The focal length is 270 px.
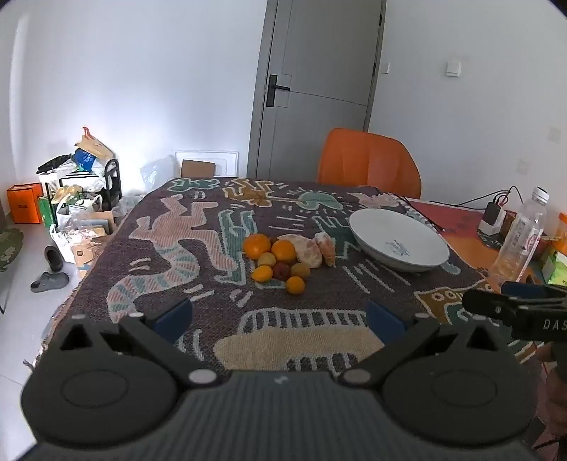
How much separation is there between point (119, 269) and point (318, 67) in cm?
184.4

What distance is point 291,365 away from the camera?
248mm

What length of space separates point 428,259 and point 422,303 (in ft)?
0.389

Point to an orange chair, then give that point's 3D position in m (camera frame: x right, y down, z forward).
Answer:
(368, 164), at (0.367, -0.303, 1.029)

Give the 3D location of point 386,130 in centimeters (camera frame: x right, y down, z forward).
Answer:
(73.9, -73.8, 161.8)

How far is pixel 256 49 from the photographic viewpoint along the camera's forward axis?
146.3cm

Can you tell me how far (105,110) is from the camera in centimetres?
146.3

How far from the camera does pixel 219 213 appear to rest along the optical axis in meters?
0.514

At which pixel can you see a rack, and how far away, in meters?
[81,191], 1.505 meters

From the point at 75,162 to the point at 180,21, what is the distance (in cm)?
124.8

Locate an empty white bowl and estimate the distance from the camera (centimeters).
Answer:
(398, 238), 50.8 centimeters

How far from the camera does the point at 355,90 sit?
5.591ft

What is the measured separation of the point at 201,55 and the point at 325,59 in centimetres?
87.3

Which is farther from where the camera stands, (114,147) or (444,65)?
(114,147)

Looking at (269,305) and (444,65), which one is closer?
(269,305)

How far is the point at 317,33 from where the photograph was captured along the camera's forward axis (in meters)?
1.445

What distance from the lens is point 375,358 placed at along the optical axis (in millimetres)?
65

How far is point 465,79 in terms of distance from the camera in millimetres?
867

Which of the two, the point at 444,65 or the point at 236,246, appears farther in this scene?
the point at 444,65

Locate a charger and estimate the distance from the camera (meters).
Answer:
(494, 216), 0.642 meters

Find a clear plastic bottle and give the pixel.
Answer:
(521,237)

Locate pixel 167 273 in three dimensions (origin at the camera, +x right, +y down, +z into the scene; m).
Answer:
(-0.158, 0.051, 0.343)
